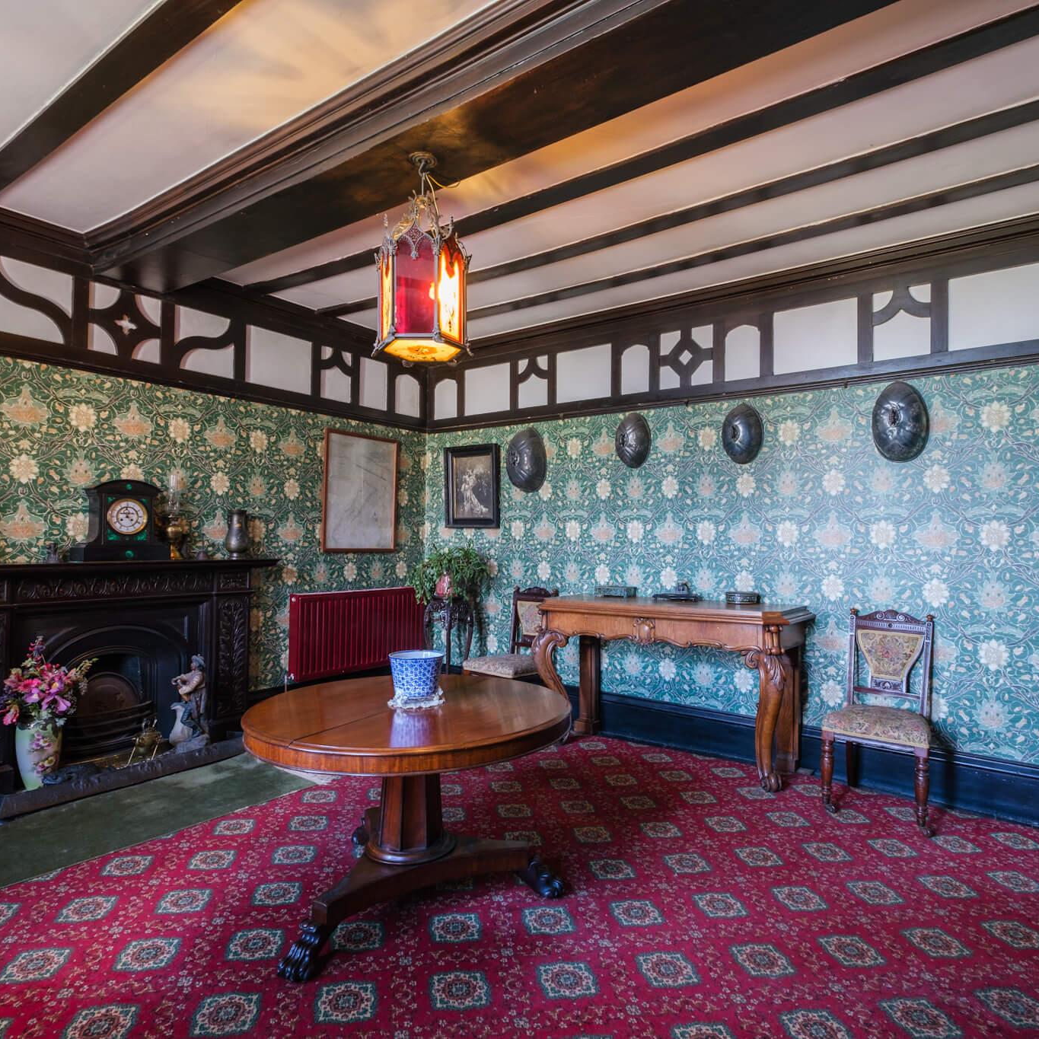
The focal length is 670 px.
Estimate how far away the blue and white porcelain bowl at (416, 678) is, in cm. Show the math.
Opposite edges: (415, 650), (415, 705)
Real size ~ 22.3 cm
Apparent size = 705 - 650 = 55 px
Depth = focal length * real size / apparent size = 670 * 22.3 / 55 = 271.7 cm
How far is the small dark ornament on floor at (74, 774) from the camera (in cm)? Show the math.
Opposite edges: (42, 782), (105, 769)
Real size ~ 35.8 cm
Apparent size = sqrt((105 - 42)**2 + (782 - 769)**2) = 64 px
Depth = focal length * real size / apparent size = 670 * 35.8 / 64 = 374.8 cm
